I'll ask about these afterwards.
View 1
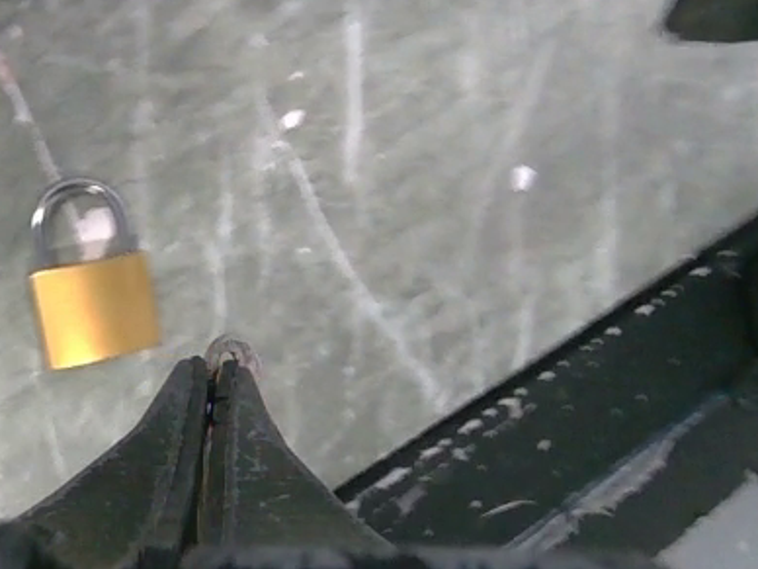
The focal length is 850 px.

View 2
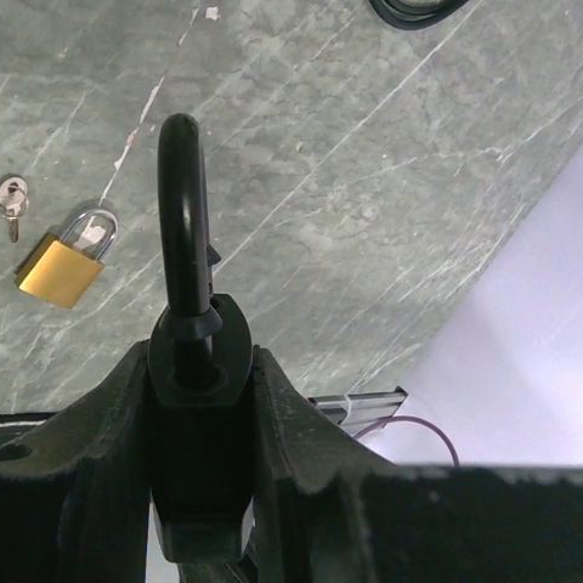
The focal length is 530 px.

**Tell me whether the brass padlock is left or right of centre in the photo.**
left

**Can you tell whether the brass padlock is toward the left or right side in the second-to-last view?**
left

